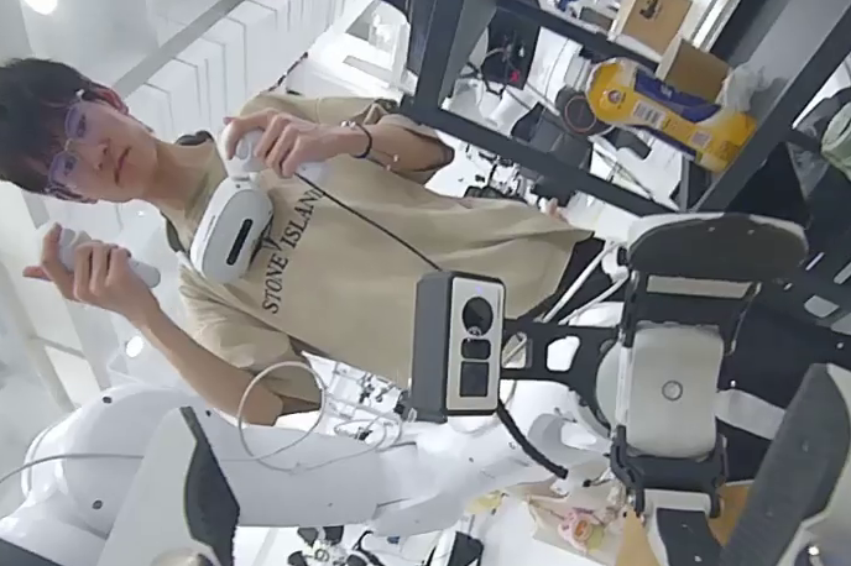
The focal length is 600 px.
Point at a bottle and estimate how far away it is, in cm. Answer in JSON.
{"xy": [621, 92], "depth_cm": 61.0}
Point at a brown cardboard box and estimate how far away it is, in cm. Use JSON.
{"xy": [654, 10], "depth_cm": 146.8}
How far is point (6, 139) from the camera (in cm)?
75.7
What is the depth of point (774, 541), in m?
0.085
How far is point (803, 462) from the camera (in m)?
0.086
